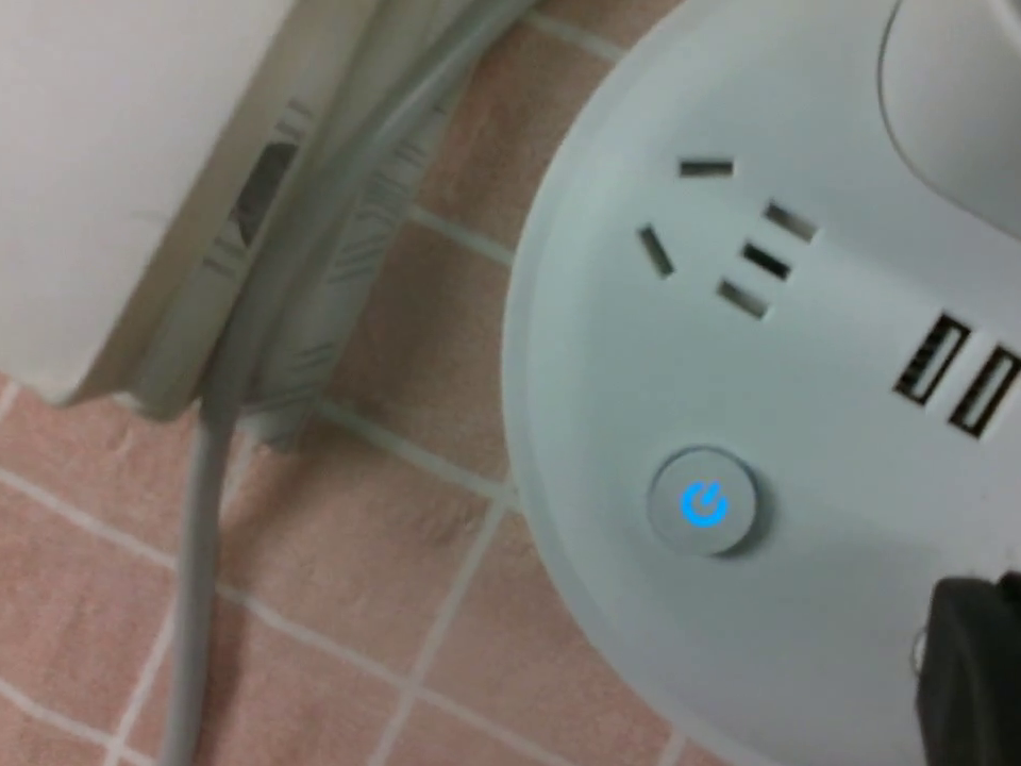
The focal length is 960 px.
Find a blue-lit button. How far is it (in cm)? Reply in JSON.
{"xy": [701, 503], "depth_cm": 13.8}
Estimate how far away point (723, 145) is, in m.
0.138
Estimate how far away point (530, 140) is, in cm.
17.2
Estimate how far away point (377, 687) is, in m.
0.180
